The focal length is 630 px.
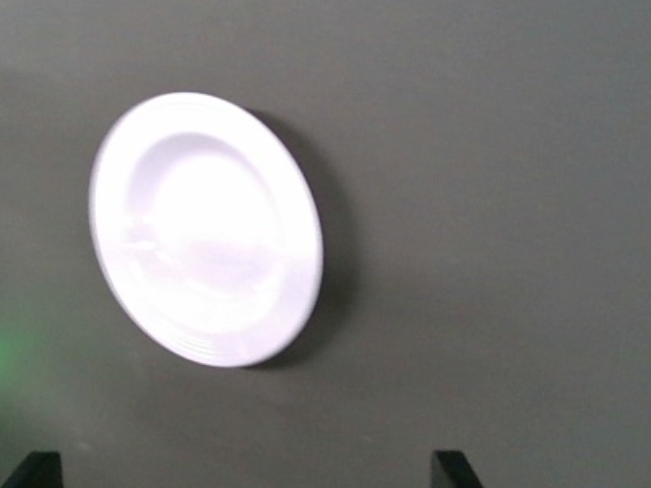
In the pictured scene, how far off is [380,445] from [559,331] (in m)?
0.169

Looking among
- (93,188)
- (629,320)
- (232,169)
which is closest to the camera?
(629,320)

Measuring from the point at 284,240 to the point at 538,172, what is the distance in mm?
177

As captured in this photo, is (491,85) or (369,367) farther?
(369,367)

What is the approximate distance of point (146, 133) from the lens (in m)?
0.488

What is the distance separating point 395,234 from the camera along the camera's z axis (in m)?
0.450

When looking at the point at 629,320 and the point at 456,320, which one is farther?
the point at 456,320

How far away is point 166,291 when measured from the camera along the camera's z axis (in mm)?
534

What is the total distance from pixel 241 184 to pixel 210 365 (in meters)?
0.177

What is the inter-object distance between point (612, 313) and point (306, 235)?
0.202m

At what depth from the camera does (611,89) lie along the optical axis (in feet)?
1.218

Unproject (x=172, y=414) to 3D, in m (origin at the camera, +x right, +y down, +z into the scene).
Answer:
(-0.148, 0.165, 0.595)

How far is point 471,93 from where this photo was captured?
0.405 meters

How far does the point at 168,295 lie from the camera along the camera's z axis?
0.533m

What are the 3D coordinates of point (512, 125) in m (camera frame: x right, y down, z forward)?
(0.115, -0.073, 0.399)

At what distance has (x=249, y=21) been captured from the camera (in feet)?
1.510

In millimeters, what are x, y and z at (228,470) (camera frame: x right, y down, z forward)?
(-92, 213, 581)

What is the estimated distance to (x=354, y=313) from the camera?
18.91 inches

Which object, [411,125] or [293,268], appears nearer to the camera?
[411,125]

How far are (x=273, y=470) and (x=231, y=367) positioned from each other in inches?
4.00

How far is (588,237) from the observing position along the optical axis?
396 millimetres

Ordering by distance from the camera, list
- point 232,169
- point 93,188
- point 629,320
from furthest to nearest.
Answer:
point 93,188, point 232,169, point 629,320

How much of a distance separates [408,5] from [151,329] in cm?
32.9
